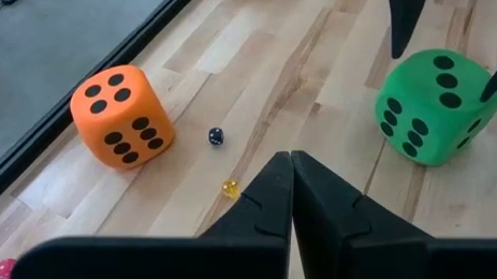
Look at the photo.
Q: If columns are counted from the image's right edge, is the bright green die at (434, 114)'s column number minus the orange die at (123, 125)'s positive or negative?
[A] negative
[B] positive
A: A
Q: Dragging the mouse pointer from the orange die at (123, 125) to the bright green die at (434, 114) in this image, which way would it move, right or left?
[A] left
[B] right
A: B
